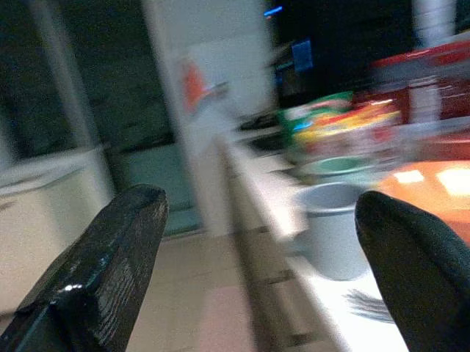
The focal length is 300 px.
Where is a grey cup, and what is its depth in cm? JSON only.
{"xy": [334, 228], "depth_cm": 29.5}
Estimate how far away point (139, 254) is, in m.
0.075
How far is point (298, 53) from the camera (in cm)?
64.9
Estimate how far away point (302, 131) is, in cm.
51.5
